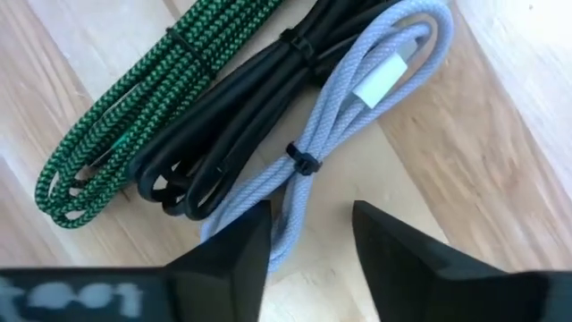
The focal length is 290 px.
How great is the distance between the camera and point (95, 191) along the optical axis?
4.11 inches

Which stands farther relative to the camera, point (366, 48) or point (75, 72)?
point (75, 72)

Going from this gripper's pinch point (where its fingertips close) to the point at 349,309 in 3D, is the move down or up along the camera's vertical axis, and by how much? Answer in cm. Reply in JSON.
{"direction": "down", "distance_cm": 3.8}

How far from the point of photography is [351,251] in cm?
11.1

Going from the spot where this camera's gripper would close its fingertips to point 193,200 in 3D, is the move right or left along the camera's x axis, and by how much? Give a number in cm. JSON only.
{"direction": "left", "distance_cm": 4.2}

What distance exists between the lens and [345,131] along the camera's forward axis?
103 millimetres

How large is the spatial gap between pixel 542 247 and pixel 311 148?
0.097 meters

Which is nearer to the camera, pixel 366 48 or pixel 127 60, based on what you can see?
pixel 366 48

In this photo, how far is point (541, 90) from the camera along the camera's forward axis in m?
0.105

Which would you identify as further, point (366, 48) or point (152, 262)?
point (152, 262)

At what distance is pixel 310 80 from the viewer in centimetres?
10.1

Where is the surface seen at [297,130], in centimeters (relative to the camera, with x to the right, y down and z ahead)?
(0.3, -1.3, 10.9)

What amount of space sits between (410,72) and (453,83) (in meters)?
0.016

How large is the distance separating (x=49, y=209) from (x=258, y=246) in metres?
0.081

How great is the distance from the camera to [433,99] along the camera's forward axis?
0.349 ft

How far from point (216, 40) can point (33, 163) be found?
0.088 m

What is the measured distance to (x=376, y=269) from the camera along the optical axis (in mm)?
85

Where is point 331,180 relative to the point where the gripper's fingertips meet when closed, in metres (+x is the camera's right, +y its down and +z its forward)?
(0.006, -0.013, 0.000)

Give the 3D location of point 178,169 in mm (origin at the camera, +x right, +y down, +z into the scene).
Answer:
(-38, 2, 99)

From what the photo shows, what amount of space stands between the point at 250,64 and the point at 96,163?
0.224ft

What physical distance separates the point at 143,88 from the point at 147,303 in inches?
3.17

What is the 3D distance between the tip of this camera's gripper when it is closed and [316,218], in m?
0.003

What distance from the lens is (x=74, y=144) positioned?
4.02 inches

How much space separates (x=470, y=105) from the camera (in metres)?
0.106

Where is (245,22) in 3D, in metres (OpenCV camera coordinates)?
(-0.015, -0.049, 0.100)
